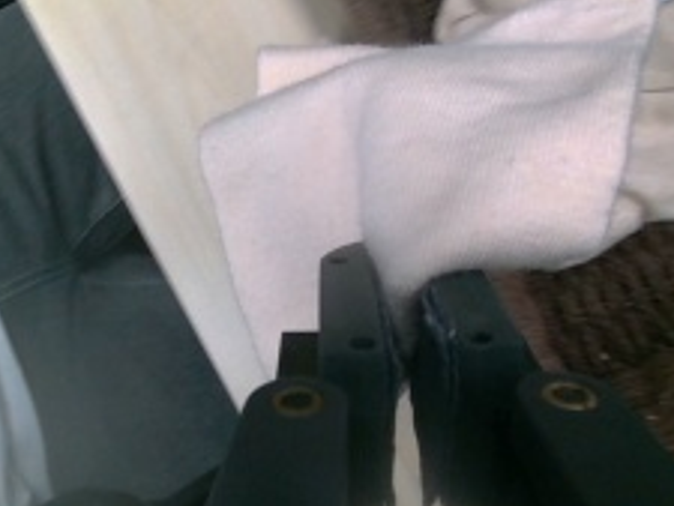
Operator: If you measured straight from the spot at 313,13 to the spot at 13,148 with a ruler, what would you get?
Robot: about 10.1 inches
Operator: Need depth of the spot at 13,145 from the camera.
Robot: about 18.4 inches
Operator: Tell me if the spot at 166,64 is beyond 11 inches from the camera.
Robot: yes
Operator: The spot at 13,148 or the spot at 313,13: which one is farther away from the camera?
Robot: the spot at 13,148
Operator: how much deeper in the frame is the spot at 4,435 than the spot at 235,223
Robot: about 12.6 inches
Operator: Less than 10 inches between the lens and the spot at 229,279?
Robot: no
